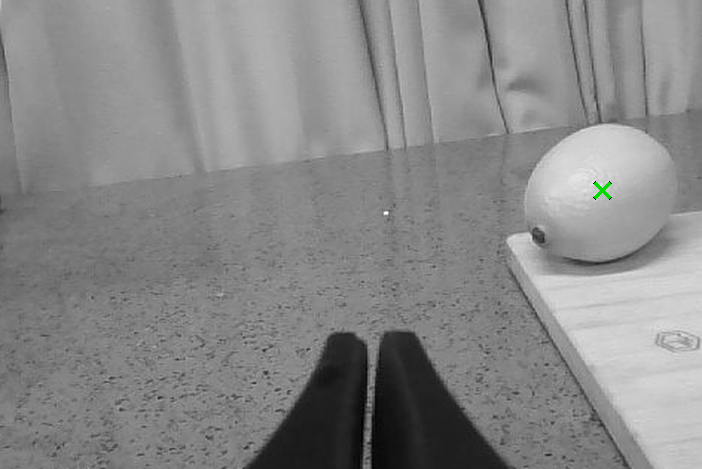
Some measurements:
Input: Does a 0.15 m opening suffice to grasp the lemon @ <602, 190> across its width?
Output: yes
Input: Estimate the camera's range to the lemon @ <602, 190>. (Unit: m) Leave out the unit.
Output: 0.352
